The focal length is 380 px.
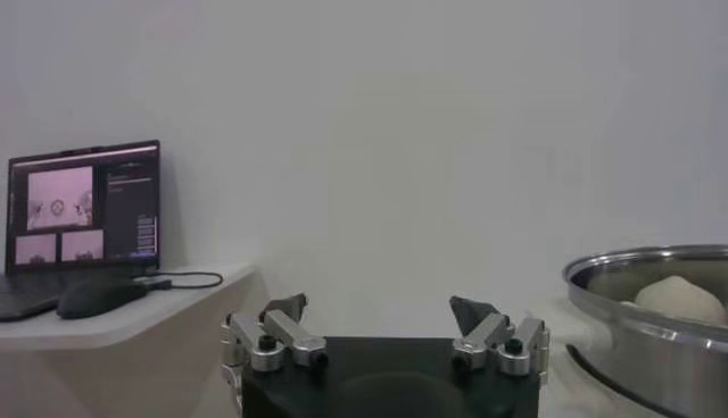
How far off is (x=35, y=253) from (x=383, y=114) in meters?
0.748

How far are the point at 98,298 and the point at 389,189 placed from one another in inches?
18.05

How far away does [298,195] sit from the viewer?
70.5 centimetres

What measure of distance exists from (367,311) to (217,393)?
0.365 m

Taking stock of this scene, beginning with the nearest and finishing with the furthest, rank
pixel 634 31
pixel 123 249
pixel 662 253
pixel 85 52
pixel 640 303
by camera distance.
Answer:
pixel 640 303
pixel 662 253
pixel 634 31
pixel 123 249
pixel 85 52

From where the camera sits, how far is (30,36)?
2.623 ft

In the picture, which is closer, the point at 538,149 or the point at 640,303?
the point at 640,303

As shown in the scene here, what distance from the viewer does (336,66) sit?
2.254 feet

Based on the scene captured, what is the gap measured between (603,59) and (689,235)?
315 millimetres

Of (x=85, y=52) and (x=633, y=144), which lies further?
(x=85, y=52)

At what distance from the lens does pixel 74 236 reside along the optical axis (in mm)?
735

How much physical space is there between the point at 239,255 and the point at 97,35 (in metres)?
0.553

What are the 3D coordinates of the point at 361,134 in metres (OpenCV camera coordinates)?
(-0.008, -0.138, 0.682)

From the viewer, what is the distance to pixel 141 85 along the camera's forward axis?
758 millimetres

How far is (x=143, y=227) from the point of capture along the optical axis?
0.714 meters

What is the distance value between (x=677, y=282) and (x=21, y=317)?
76.7 centimetres

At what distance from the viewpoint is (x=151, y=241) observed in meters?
0.709

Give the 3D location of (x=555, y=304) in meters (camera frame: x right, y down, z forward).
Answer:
(0.184, 0.092, 0.361)

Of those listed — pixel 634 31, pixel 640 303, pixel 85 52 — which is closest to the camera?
pixel 640 303

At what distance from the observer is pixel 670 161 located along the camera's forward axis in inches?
23.48

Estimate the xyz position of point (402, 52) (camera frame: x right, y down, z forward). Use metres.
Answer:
(0.065, -0.282, 0.666)

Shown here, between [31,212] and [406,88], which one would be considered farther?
[31,212]

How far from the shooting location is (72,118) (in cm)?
78.8
